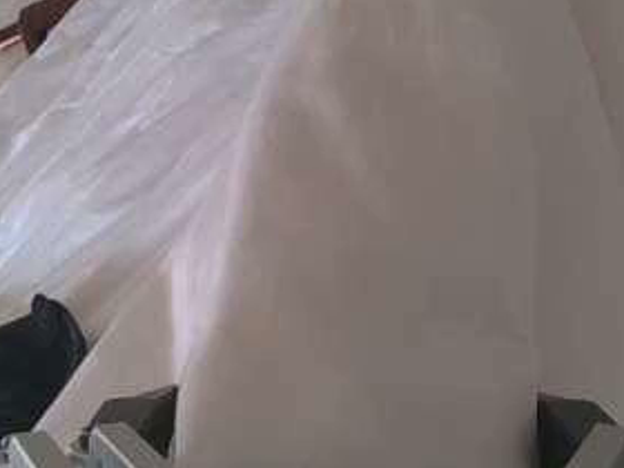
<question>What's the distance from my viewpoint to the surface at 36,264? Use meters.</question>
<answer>0.842 meters</answer>
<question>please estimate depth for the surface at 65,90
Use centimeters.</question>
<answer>122.9 centimeters</answer>
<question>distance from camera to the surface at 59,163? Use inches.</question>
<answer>39.2 inches</answer>
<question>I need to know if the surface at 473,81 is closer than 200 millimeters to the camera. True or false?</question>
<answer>false</answer>
